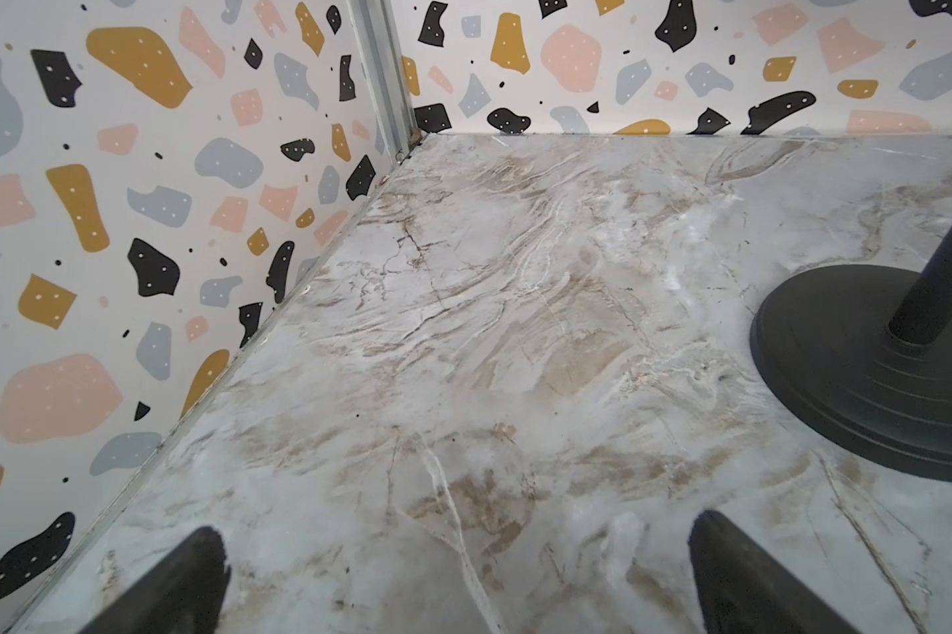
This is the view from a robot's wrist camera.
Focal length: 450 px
Input: Tell the distance of the fingers tips to the black stand at <901, 362>.
a) 9.1 in b) 13.3 in
Output: a
